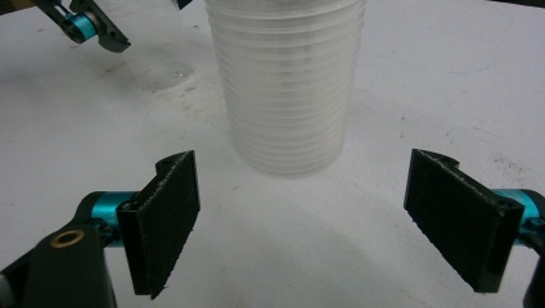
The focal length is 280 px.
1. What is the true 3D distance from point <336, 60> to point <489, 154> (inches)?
Roughly 4.4 in
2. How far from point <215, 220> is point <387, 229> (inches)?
Roughly 3.3 in
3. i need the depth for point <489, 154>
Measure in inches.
Roughly 6.2 in
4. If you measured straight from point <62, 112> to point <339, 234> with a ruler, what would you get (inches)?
Roughly 9.0 in
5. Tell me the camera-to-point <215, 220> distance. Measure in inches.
Roughly 5.5 in
